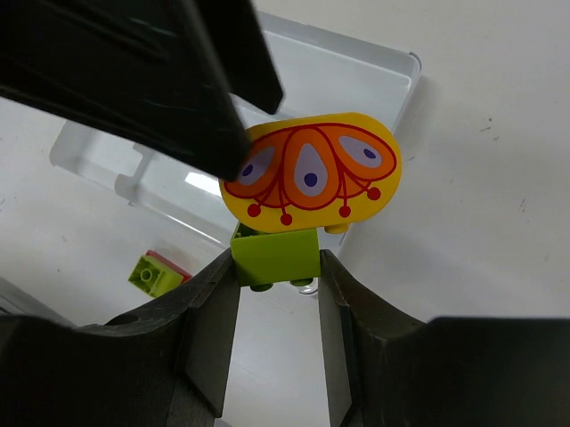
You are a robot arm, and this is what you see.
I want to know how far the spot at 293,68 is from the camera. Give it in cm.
roughly 41.6cm
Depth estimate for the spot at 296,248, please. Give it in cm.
roughly 12.8cm
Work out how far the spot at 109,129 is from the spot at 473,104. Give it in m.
roughly 0.381m
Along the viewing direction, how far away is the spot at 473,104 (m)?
roughly 0.371m
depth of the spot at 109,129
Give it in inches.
roughly 3.6in
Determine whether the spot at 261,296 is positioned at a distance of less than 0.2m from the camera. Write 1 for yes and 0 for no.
0
